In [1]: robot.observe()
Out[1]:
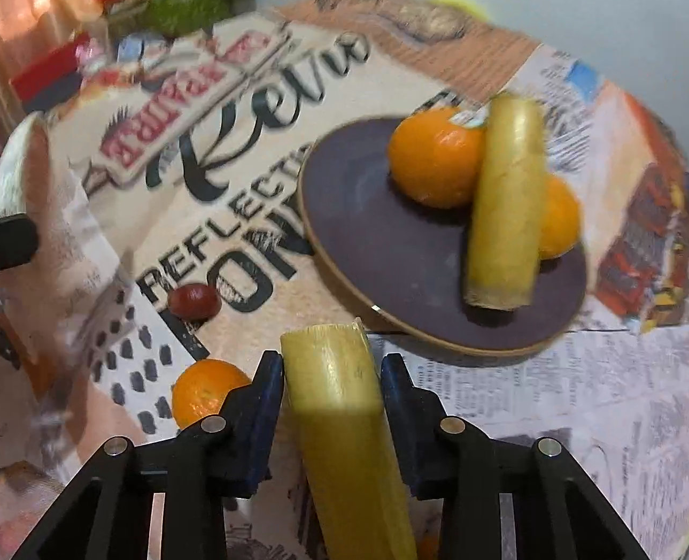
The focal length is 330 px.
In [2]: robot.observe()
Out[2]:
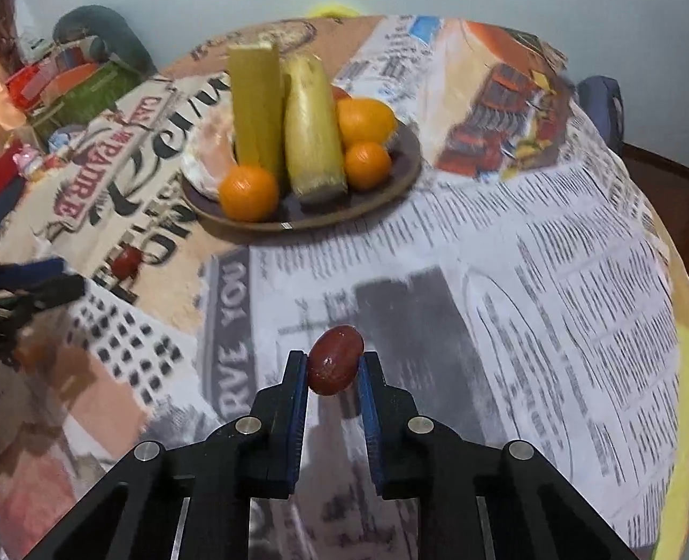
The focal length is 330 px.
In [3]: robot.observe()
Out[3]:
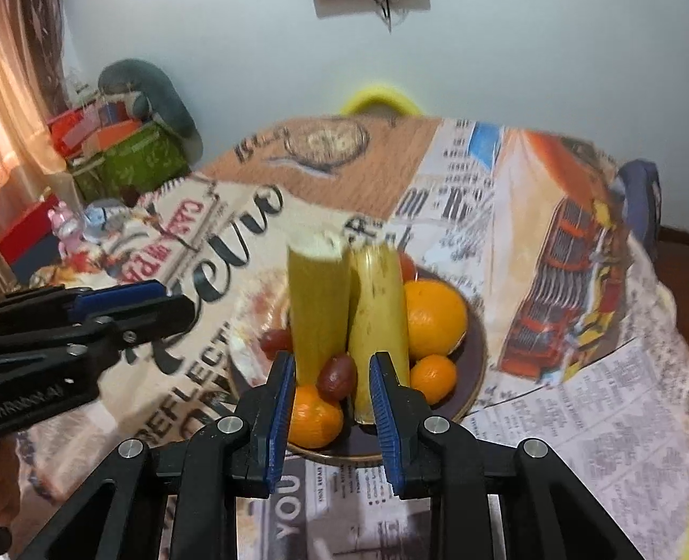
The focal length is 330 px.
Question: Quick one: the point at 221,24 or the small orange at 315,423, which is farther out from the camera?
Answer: point at 221,24

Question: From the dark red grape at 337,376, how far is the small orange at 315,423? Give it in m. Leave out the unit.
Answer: 0.029

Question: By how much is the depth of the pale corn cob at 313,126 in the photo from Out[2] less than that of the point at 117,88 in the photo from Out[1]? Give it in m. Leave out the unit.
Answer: 0.047

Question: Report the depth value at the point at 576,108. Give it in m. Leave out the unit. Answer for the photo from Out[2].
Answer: 0.307

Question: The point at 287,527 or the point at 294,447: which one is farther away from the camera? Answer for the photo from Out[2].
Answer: point at 287,527

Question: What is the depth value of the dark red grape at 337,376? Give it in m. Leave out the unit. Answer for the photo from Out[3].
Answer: 0.176

